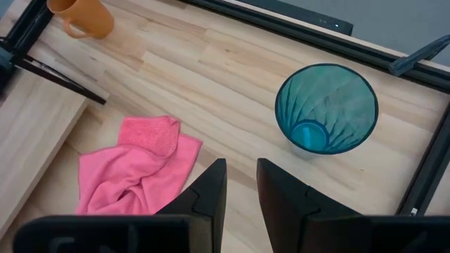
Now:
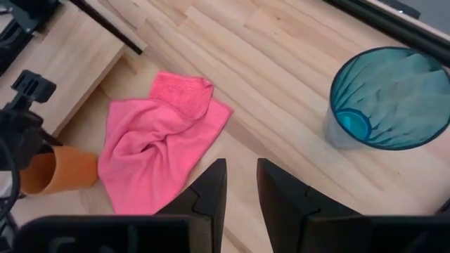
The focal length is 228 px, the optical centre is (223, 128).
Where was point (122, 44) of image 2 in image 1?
[84, 98]
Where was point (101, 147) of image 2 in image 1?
[76, 204]
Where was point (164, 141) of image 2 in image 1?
[139, 185]
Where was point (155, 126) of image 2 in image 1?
[128, 171]
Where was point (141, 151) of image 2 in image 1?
[118, 199]
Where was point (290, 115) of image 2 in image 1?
[255, 136]
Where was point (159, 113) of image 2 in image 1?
[131, 158]
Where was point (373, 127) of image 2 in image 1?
[329, 133]
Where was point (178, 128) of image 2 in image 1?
[151, 169]
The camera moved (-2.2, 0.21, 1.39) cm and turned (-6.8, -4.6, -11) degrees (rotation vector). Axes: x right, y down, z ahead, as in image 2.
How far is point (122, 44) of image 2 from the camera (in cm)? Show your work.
Match in image 1: (84, 98)
Lens distortion: small
With the camera's turn undone = (84, 98) rotated by (6.8, 4.6, 11) degrees = (115, 48)
Disparity in x = 115 − 122 = -7 px, too small to triangulate
Depth ≈ 43.2 cm
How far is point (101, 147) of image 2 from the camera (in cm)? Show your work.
Match in image 1: (76, 204)
Lens distortion: small
With the camera's turn undone = (76, 204) rotated by (6.8, 4.6, 11) degrees = (95, 147)
Disparity in x = 95 − 101 = -6 px, too small to triangulate
Depth ≈ 45.5 cm
